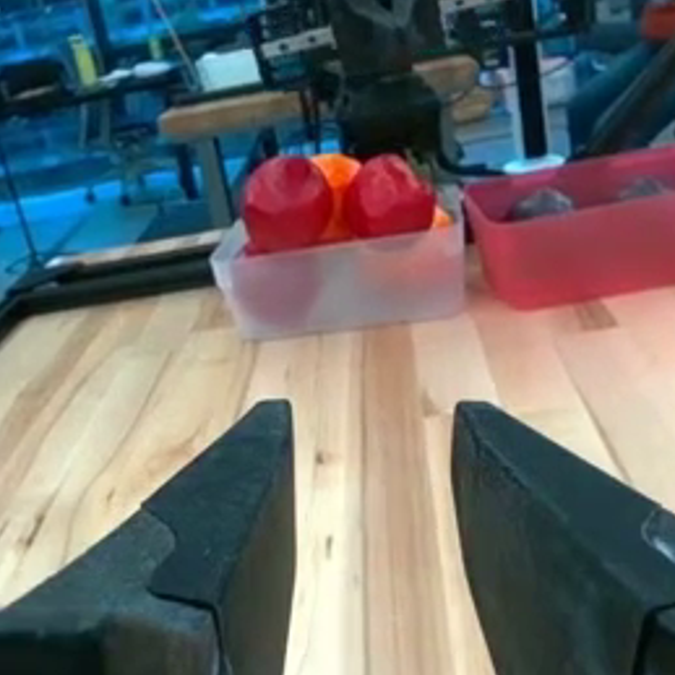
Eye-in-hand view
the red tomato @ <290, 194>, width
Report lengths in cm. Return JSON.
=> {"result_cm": 6.2}
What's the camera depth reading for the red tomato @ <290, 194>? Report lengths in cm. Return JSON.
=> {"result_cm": 58.0}
